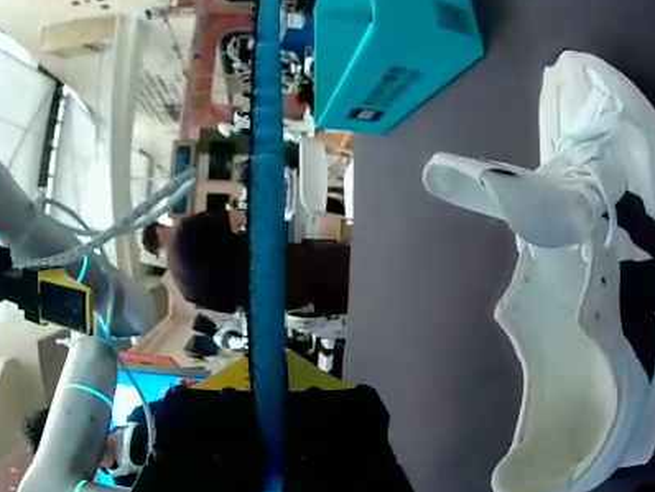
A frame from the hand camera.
Q1. What is the depth value of the spot at pixel [2, 61]?
(A) 2147 millimetres
(B) 4001 millimetres
A1. B

Q2. Checking: how far is the spot at pixel [377, 196] from my camera right now?
(A) 718 millimetres
(B) 1238 millimetres
A2. A

Q3. How far do you reckon the spot at pixel [122, 150] is from the spot at pixel [377, 196]?
(A) 7126 millimetres
(B) 13224 millimetres
A3. A

